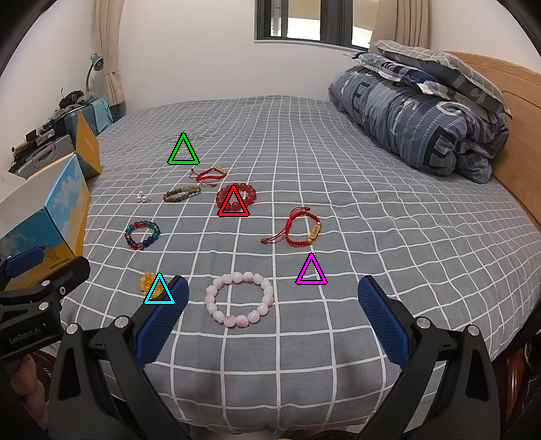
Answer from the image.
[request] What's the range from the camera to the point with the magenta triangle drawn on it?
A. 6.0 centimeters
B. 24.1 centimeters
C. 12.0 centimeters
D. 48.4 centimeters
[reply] B
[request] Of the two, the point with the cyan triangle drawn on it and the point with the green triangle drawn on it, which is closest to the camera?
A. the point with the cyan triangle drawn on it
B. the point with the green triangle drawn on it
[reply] A
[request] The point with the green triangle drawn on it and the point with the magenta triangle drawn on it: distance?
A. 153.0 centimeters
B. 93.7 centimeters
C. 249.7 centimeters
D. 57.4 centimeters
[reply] D
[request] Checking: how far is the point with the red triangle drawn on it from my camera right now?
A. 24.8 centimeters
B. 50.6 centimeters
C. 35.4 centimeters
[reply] C
